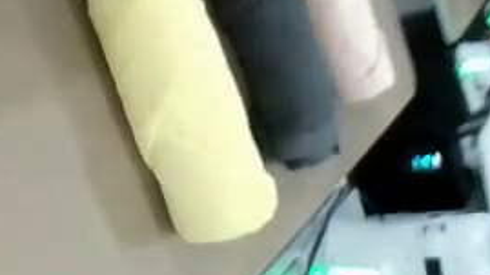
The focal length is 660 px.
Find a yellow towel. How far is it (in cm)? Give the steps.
Position in the image: (157, 35)
Edges: (126, 110), (230, 71)
Size in the image = sqrt((230 - 126)^2 + (110 - 71)^2) = 111 px
Actual size: about 7.9 cm
Distance from the camera = focal length * actual size / size in the image = 660 * 7.9 / 111 = 47.0 cm
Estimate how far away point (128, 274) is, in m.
0.460
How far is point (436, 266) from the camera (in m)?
0.886
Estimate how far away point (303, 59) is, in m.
0.571
